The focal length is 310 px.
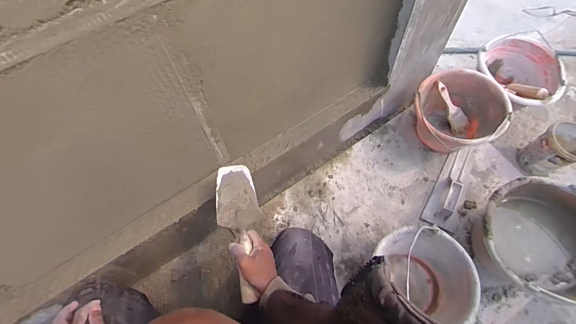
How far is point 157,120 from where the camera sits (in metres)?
0.529

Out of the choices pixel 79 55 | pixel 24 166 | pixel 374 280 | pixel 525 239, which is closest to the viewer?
pixel 374 280

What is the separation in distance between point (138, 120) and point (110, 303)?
39.3 centimetres

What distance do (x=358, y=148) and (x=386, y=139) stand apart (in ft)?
0.288

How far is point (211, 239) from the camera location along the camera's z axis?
2.830 ft

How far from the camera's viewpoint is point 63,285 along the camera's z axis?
25.94 inches

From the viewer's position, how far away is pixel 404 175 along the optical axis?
3.036ft

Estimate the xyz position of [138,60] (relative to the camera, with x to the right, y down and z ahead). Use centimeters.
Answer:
(-21.1, -14.3, 43.7)

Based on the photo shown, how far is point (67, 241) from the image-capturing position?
640 millimetres

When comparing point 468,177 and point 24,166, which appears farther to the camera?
point 468,177

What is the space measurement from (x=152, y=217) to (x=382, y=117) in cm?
70.7

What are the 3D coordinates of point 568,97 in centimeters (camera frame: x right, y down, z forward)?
(92.2, -21.0, 101.8)

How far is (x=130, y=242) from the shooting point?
0.688m

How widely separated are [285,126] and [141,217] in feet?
1.321

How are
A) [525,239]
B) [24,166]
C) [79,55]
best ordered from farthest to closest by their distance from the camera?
[525,239], [24,166], [79,55]

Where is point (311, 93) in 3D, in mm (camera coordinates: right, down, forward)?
(60, -175, 788)

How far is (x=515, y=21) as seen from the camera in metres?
1.150

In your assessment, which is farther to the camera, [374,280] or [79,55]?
[79,55]

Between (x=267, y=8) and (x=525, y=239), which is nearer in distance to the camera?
(x=267, y=8)

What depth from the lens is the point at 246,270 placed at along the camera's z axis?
0.563 m

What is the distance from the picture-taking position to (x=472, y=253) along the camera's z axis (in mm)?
872

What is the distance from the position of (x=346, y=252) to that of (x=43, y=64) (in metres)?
0.772

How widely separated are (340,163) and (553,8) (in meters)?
1.062
